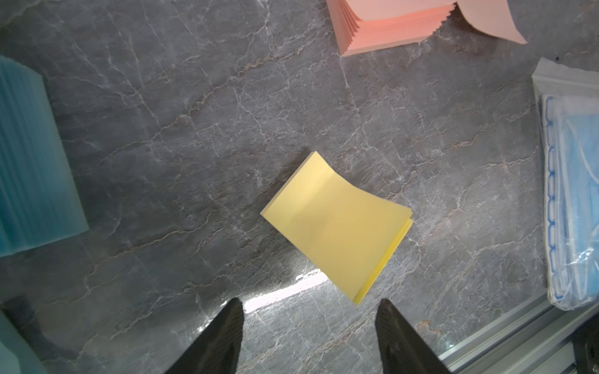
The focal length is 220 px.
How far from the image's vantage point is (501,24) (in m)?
0.195

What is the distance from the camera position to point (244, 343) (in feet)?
0.451

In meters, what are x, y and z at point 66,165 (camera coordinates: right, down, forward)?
(-0.116, -0.010, 0.113)

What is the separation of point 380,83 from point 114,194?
0.183m

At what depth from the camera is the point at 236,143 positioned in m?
0.136

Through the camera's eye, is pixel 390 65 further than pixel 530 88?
No

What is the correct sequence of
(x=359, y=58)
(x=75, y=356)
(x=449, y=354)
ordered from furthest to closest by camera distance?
(x=449, y=354) > (x=359, y=58) > (x=75, y=356)

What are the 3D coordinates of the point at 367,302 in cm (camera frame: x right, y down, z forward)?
(5.0, 8.0, 16.1)

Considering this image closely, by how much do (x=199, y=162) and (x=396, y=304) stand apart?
17.1cm

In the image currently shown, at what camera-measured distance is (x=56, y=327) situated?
11.4cm

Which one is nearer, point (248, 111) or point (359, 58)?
point (248, 111)

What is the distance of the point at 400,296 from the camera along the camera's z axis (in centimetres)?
16.9

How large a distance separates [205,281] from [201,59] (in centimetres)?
12.3

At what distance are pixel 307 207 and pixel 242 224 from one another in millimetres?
42

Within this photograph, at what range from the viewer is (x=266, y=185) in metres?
0.141

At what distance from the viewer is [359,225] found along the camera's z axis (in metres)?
0.117

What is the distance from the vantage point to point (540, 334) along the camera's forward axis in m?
0.215

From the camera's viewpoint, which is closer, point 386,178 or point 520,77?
point 386,178

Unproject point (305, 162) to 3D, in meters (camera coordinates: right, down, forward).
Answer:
(0.004, -0.015, 0.143)

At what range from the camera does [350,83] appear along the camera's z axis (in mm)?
157

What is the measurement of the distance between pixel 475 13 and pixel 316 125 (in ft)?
0.583

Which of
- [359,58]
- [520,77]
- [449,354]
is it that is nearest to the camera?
[359,58]

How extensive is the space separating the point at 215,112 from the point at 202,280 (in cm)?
9.4
